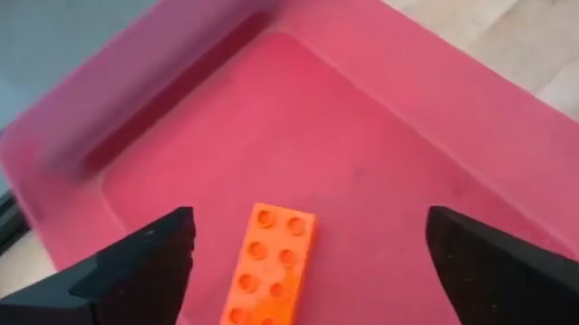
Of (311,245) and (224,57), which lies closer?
(311,245)

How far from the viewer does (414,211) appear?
0.651 feet

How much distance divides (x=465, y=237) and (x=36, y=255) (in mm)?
256

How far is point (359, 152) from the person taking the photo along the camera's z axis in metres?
0.216

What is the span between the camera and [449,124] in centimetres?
19.9

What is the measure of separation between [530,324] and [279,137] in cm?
17.3

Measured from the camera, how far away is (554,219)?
0.182 metres

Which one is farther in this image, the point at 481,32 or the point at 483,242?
the point at 481,32

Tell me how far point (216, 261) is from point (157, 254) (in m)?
0.132

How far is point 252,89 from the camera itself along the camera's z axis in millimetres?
245

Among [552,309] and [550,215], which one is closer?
[552,309]

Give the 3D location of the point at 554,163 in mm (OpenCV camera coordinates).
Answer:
(106, 0, 152)

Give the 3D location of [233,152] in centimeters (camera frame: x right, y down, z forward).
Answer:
(-3.5, -0.6, 23.0)

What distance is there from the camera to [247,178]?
222mm

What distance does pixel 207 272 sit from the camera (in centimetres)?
20.6

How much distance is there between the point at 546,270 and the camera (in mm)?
68

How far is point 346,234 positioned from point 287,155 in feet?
0.190

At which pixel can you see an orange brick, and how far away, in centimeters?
(268,272), 17.9 centimeters
